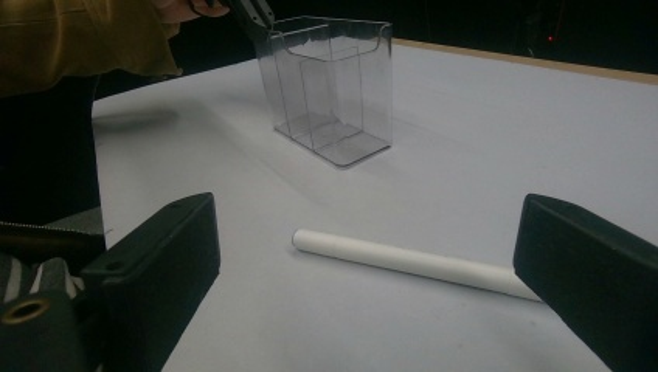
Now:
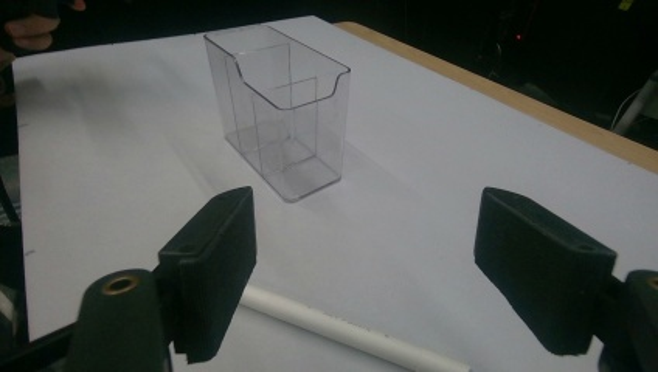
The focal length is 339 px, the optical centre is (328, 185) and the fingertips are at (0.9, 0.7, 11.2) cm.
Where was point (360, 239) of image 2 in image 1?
[421, 190]
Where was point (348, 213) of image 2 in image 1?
[404, 171]
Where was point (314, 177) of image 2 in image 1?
[364, 146]
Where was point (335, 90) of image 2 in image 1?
[379, 46]
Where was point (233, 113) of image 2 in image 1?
[282, 100]
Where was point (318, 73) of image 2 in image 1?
[359, 41]
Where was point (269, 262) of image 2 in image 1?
[331, 217]
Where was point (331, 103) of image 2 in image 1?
[375, 56]
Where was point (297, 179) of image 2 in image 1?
[348, 148]
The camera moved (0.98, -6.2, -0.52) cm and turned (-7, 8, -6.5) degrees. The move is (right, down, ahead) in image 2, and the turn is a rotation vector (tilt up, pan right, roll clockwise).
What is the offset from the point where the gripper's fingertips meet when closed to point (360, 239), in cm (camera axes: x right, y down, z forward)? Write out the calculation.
In image 1: (421, 190)
Lens distortion: small
With the camera's turn undone = (421, 190) rotated by (7, -8, 6.5) degrees = (373, 157)
Parallax in y = 157 - 239 = -82 px
Pixels from centre = 157 - 185 = -28 px
Depth = (focal length * move down - pixels from centre * move ahead) / parallax = (339 * (-6.2) - (-28) * (-0.52)) / (-82) = (-2101.8 - 14.56) / (-82) = -2116.36 / (-82) = 25.8 cm
Right of the camera = (x - centre x) * depth / focal length = (360 - 328) * 25.8 / 339 = 2.4 cm
Down from the camera = (y - centre y) * depth / focal length = (239 - 185) * 25.8 / 339 = 4.1 cm
Offset = (right, down, depth) - fingertips = (2.4, 4.1, 25.8) - (0.9, 0.7, 11.2) = (1.5, 3.4, 14.6) cm
Would closing now pinch that exact spot? no
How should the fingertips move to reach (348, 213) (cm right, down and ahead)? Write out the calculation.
In image 1: (404, 171)
Lens distortion: small
With the camera's turn undone = (404, 171) rotated by (7, -8, 6.5) degrees = (360, 136)
Parallax in y = 136 - 213 = -77 px
Pixels from centre = 136 - 185 = -49 px
Depth = (focal length * move down - pixels from centre * move ahead) / parallax = (339 * (-6.2) - (-49) * (-0.52)) / (-77) = (-2101.8 - 25.48) / (-77) = -2127.28 / (-77) = 27.6 cm
Right of the camera = (x - centre x) * depth / focal length = (348 - 328) * 27.6 / 339 = 1.6 cm
Down from the camera = (y - centre y) * depth / focal length = (213 - 185) * 27.6 / 339 = 2.3 cm
Offset = (right, down, depth) - fingertips = (1.6, 2.3, 27.6) - (0.9, 0.7, 11.2) = (0.7, 1.6, 16.4) cm
Would closing now pinch that exact spot? no
